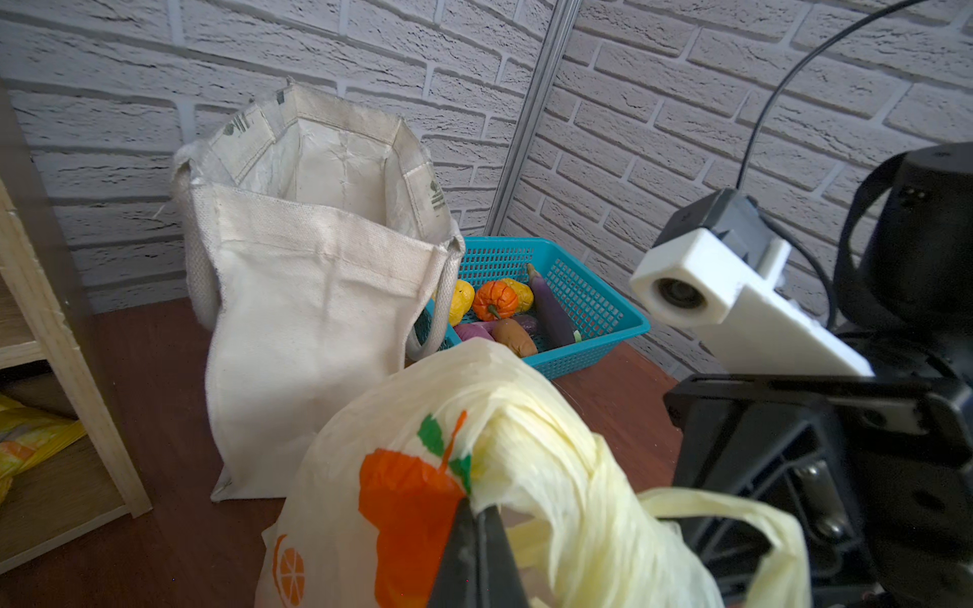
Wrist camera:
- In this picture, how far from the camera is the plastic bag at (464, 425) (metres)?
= 0.092
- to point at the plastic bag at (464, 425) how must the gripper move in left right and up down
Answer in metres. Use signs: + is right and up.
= -0.003, 0.022
